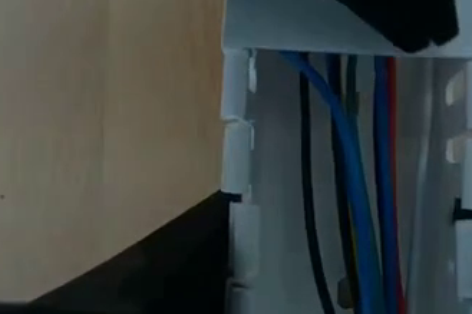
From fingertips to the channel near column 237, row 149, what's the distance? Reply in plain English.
The channel near column 237, row 149 sits 3.3 centimetres from the gripper's fingertips.
